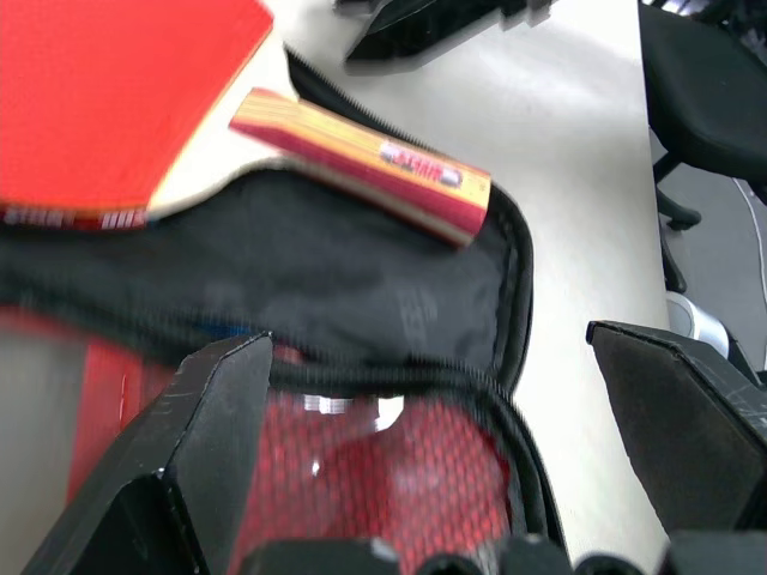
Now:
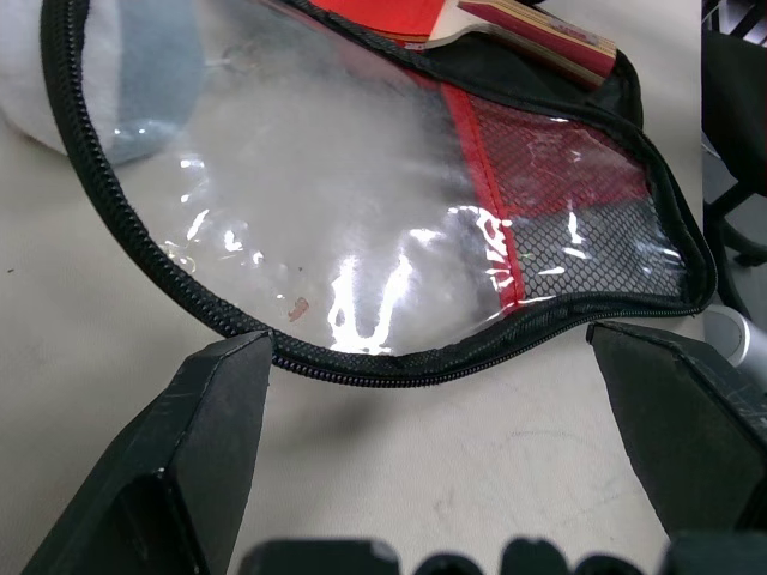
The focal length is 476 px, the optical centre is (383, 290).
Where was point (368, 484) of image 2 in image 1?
hidden
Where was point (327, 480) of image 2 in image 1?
hidden
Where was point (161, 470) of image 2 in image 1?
on the gripper
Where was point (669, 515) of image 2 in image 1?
on the gripper
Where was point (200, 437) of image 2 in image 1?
on the gripper
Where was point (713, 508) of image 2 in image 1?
on the gripper
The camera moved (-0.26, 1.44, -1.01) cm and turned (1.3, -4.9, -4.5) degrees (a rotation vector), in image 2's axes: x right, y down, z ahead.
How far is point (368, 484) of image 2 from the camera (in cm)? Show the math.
In image 1: hidden, so can't triangulate
Depth by eye ≈ 13.5 cm
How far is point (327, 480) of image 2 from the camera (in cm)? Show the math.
In image 1: hidden, so can't triangulate
Depth by eye ≈ 13.2 cm
